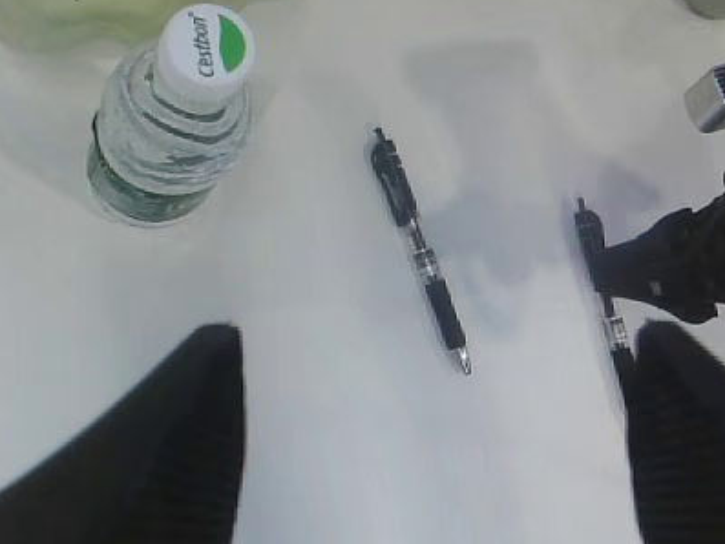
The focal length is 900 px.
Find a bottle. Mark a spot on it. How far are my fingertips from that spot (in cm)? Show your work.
Where the fingertips would meet: pixel (441, 386), depth ≈ 12.0 cm
Bottle: pixel (172, 125), depth ≈ 33.2 cm
Forward = object depth - fingertip depth = 33.2 - 12.0 = 21.2 cm
Right of the fingertips ≈ -9.5 cm
Down from the fingertips ≈ -4.1 cm
Distance = sqrt(forward^2 + right^2 + down^2) = sqrt(21.2^2 + (-9.5)^2 + (-4.1)^2) = 23.6 cm
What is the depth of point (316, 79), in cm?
51.8
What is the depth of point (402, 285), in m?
0.503
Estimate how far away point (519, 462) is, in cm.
50.0
